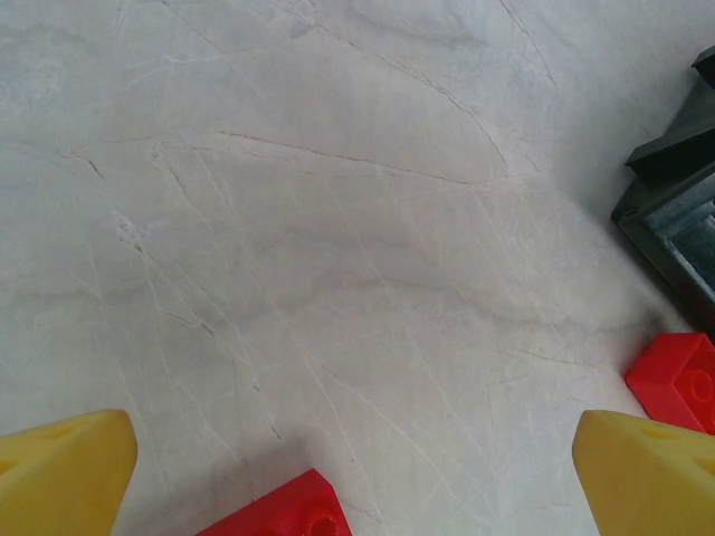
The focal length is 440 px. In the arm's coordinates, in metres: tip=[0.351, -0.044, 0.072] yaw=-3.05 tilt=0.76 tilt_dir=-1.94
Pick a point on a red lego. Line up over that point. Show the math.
Red lego: at (304, 507)
Going straight down, the gripper lands at: (290, 410)
Error right in the image ≈ 0.000 m
Error up in the image ≈ -0.023 m
Image right, in the arm's axes = (cos(yaw), sin(yaw)) = (cos(-3.05), sin(-3.05)) = (-0.996, -0.091)
Image up, in the arm's axes = (-sin(yaw), cos(yaw)) = (0.091, -0.996)
Move = error right × image right + error up × image up = 0.000 × (-0.996, -0.091) + (-0.023) × (0.091, -0.996) = (-0.002, 0.023) m
Goal = tip + move = (0.351, -0.044) + (-0.002, 0.023) = (0.349, -0.021) m
Length of the move = √((-0.002)² + 0.023²) = 0.023 m
Lined up before the move (within 0.02 m)? 0.023 ≥ 0.02, so no
